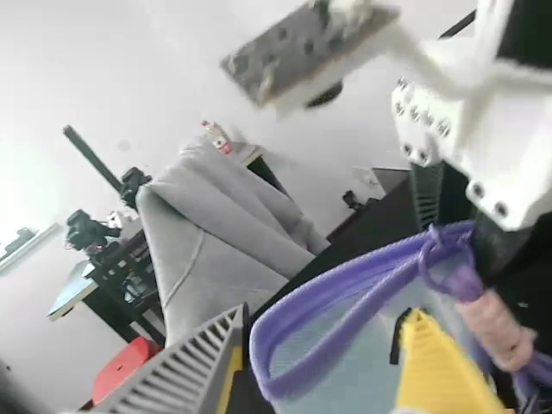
Tell me the distance from the viewpoint to the surface at <57, 247>.
A: 2.15 meters
B: 1.36 meters
Answer: A
How far does the surface at <97, 113> lie from the point of view of this shot?
A: 1.99 meters
B: 4.35 meters
Answer: A
What's the camera's distance to the surface at <15, 141>?
A: 0.30 meters
B: 1.95 meters
C: 0.56 meters
D: 1.04 meters
Answer: B
Could you work out the distance between the surface at <97, 113> and the surface at <29, 295>?
A: 1.07 meters
B: 0.55 meters
Answer: A
